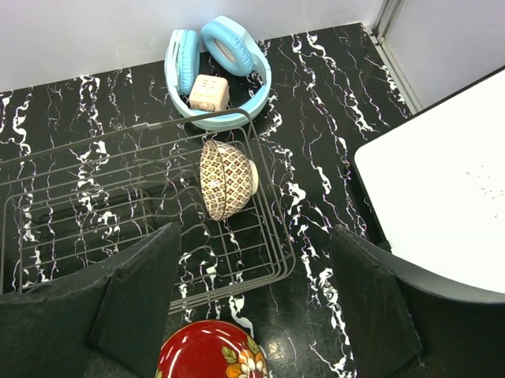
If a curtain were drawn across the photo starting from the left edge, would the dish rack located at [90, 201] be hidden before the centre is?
yes
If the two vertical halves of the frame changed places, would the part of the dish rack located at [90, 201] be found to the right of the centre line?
yes
